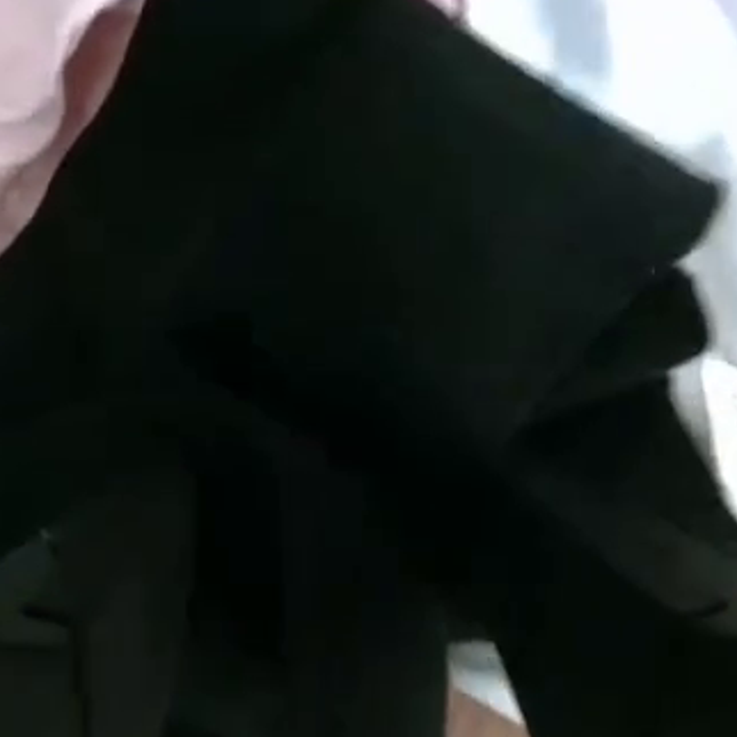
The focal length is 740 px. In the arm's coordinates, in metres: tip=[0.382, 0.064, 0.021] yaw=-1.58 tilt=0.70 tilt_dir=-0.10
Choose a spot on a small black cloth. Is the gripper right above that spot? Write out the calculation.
Small black cloth: at (319, 223)
Going straight down, the gripper lands at: (337, 465)
Offset right in the image ≈ -0.006 m
Offset up in the image ≈ 0.028 m
Image right, in the arm's axes = (cos(yaw), sin(yaw)) = (cos(-1.58), sin(-1.58)) = (-0.009, -1.000)
Image up, in the arm's axes = (-sin(yaw), cos(yaw)) = (1.000, -0.009)
Move = offset right × image right + offset up × image up = -0.006 × (-0.009, -1.000) + 0.028 × (1.000, -0.009) = (0.028, 0.006) m
New position = tip + move = (0.382, 0.064) + (0.028, 0.006) = (0.410, 0.070) m
Length of the move = √(0.028² + 0.006²) = 0.029 m
Lined up (within 0.02 m)? 0.029 ≥ 0.02, so no
